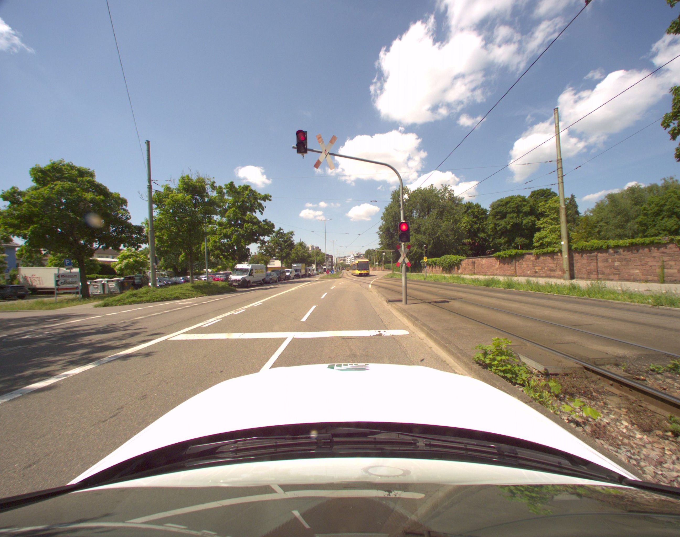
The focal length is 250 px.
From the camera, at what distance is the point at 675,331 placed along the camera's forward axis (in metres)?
4.67

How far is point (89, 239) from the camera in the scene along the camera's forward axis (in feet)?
73.3

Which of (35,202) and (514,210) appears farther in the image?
(514,210)

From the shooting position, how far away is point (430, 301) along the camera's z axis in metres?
10.0

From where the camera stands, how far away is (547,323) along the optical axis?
18.6ft

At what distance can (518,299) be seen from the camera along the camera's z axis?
9.80m

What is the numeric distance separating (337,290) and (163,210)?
13.4 meters

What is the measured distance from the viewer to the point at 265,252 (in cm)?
4151

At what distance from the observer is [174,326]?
7.12 meters

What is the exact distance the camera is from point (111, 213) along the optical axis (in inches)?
746

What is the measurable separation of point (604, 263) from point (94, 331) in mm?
22641

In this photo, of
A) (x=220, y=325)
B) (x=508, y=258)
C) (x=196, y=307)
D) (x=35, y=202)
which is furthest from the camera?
(x=508, y=258)

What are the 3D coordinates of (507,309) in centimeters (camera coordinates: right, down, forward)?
(488, 126, 762)

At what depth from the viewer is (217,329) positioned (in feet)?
22.0

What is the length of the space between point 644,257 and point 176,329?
19.8 metres

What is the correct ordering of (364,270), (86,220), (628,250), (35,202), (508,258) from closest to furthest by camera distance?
1. (628,250)
2. (35,202)
3. (86,220)
4. (508,258)
5. (364,270)

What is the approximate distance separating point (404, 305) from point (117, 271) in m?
53.6

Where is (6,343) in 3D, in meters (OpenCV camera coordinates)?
(-8.37, 1.88, 6.29)

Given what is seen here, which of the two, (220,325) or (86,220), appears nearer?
(220,325)

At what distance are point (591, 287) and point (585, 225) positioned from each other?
68.8m

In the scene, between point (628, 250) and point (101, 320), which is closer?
point (101, 320)

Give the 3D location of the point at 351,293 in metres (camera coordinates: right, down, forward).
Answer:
(0.43, 1.56, 15.36)

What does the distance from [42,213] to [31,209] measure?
2588 mm
